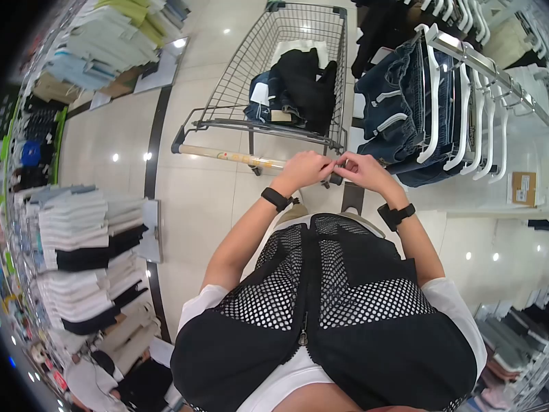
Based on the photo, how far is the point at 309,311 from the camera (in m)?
0.21

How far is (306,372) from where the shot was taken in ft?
0.49

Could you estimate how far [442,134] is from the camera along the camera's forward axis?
0.33m

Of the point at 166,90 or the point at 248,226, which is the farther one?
the point at 166,90

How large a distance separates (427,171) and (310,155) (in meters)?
0.33

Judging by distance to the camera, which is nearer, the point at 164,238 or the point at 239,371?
the point at 239,371

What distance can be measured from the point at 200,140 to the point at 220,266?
1143 mm

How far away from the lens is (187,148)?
56.8 cm

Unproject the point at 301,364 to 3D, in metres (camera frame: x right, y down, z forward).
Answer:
(0.022, 0.154, 0.162)

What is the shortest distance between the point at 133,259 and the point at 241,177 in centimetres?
96.5

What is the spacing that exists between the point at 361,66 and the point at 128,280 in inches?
67.09

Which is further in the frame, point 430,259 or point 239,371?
point 430,259

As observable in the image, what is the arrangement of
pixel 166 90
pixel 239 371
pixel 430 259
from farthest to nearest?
pixel 166 90 → pixel 430 259 → pixel 239 371

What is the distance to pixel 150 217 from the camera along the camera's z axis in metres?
1.51

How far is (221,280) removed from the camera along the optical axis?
1.340 ft

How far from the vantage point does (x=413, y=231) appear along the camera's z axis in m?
0.38

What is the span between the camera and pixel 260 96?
2.658 feet

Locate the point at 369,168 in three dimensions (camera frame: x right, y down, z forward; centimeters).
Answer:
(20.6, -8.3, 42.4)

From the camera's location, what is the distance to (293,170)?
485 millimetres

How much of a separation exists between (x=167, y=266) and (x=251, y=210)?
5.311 feet

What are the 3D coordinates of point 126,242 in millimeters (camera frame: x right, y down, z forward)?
(-910, 209, 1040)

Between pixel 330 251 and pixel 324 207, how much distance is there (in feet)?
3.59

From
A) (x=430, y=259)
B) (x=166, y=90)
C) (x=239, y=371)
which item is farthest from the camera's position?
(x=166, y=90)
